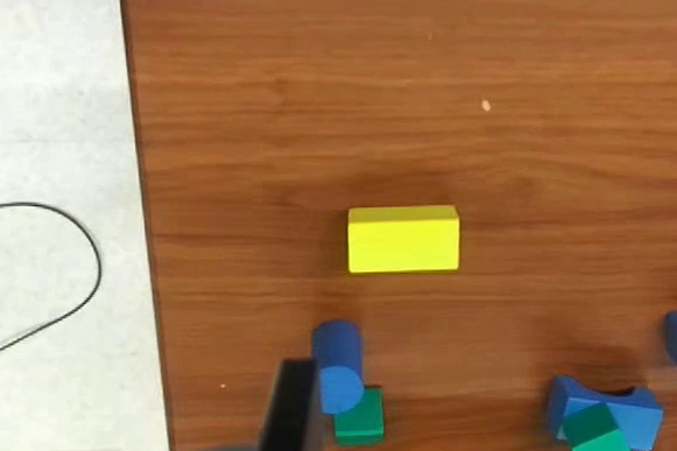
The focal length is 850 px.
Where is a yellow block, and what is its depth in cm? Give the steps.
Position in the image: (403, 237)
Endpoints: (347, 241), (458, 237)
Size in the image = √((458 − 347)² + (241 − 237)²) = 111 px
True size ≈ 6.1 cm
Distance = focal length × true size / size in the image = 850 × 6.1 / 111 = 46.7 cm
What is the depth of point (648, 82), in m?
0.470
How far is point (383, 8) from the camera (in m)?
0.450
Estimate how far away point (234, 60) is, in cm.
45.6
